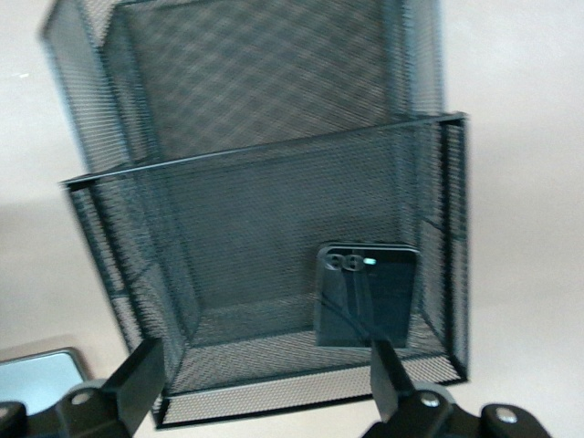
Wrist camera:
The 3D distance between the point at 246,124 and the black flip phone near 364,294 comes to 202 millimeters.
The range from the camera to the black flip phone near 364,294 is 256 millimeters.
The distance of the point at 424,370 from the point at 499,30 is about 322 millimeters.
In camera coordinates, the point at 548,352 has a depth of 451 millimeters.
The actual distance between the point at 147,140 and the point at 39,234 is close to 172 millimeters.
Of the point at 147,140 and the point at 424,370, the one with the larger depth is the point at 147,140.
The point at 246,124 has a depth from the camera of 351 millimeters.
From where the picture was taken, the point at 425,198 is about 294 millimeters away.
